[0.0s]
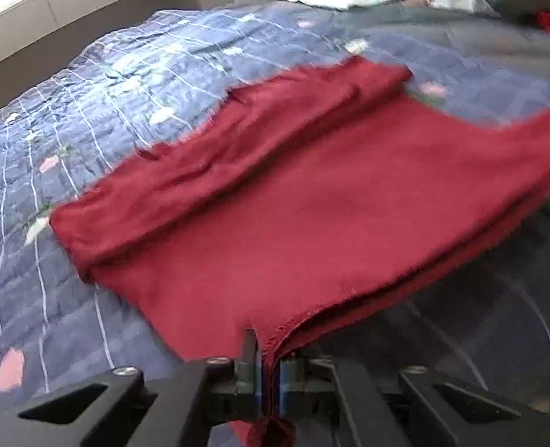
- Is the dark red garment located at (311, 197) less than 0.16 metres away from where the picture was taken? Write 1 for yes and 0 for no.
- 0
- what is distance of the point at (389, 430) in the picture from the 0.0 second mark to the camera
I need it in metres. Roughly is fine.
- about 0.07 metres
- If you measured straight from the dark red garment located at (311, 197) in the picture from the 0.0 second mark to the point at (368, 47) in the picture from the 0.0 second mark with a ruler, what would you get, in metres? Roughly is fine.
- about 0.44 metres
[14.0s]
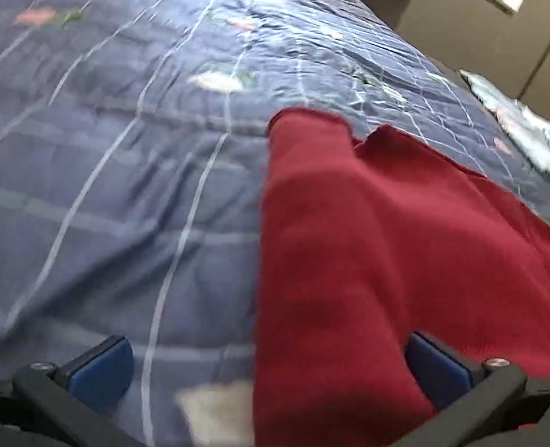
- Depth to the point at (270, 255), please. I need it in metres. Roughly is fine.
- about 0.16 metres
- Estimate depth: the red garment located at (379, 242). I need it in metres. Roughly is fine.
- about 0.17 metres
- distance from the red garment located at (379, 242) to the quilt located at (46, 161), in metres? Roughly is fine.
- about 0.18 metres
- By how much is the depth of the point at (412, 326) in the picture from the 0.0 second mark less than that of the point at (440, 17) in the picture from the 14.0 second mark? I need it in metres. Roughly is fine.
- 1.26 metres
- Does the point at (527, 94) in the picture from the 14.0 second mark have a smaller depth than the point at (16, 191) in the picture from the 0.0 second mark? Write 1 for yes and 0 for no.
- 0
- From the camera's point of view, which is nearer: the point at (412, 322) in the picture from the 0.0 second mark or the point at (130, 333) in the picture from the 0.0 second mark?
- the point at (412, 322) in the picture from the 0.0 second mark
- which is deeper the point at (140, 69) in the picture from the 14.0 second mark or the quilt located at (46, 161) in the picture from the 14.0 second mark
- the point at (140, 69) in the picture from the 14.0 second mark
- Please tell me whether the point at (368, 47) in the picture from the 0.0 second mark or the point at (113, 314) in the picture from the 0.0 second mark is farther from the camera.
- the point at (368, 47) in the picture from the 0.0 second mark
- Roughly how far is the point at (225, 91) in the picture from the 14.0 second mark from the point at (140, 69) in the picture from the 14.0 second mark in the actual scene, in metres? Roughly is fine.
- about 0.08 metres
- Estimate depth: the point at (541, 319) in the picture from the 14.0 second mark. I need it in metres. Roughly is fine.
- about 0.17 metres
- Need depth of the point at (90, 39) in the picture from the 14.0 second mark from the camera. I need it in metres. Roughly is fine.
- about 0.35 metres
